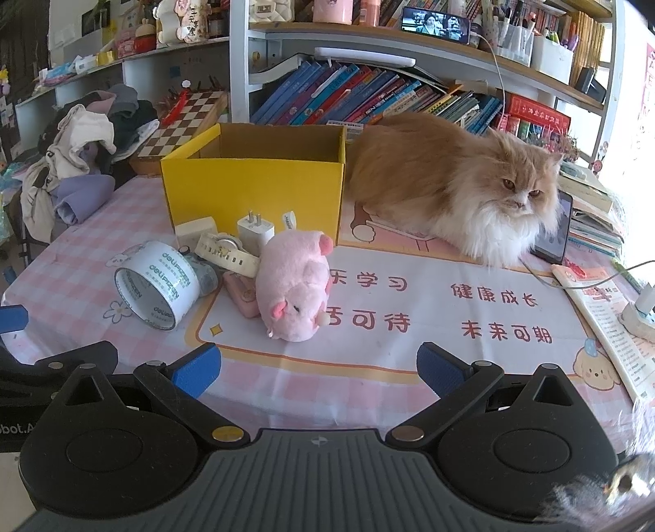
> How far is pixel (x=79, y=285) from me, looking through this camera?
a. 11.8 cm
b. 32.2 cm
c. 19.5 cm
b
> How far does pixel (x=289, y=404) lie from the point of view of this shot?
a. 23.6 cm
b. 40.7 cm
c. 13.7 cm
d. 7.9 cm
a
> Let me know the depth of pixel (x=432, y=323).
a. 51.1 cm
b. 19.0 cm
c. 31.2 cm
c
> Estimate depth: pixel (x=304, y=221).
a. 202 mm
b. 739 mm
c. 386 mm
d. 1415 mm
c
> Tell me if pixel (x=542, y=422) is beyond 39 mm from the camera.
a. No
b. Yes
b
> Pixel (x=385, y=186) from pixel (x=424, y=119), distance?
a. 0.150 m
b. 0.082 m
a
